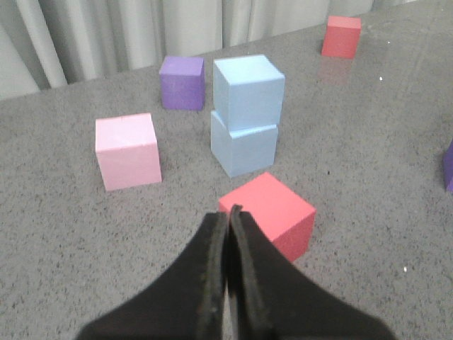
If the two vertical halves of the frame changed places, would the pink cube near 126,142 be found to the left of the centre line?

No.

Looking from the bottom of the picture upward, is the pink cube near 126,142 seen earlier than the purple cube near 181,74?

Yes.

